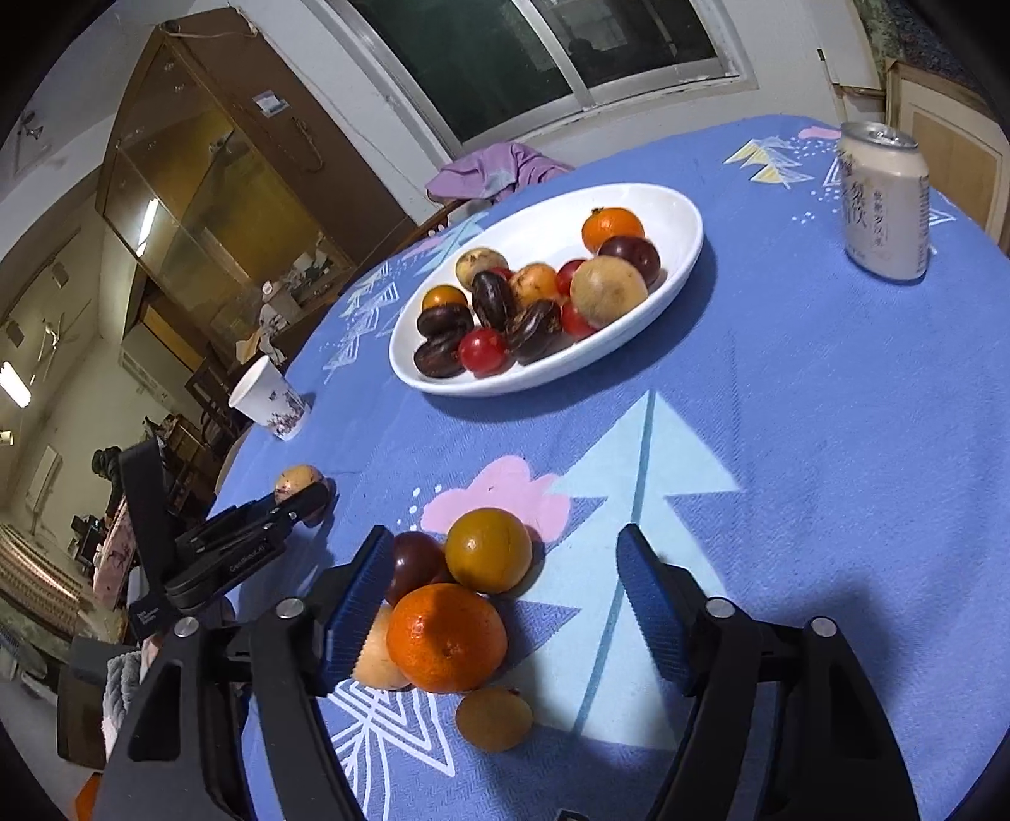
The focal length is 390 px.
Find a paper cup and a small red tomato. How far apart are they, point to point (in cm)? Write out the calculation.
Paper cup: at (261, 395), depth ≈ 36.0 cm
Small red tomato: at (481, 348), depth ≈ 23.5 cm
Gap across the image ≈ 25.2 cm
Depth gap = 36.0 − 23.5 = 12.5 cm
Total distance = √(gap across the image² + depth gap²) = √(25.2² + 12.5²) = 28.1 cm
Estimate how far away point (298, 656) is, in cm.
6.2
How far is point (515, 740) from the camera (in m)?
0.109
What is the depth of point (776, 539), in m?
0.119
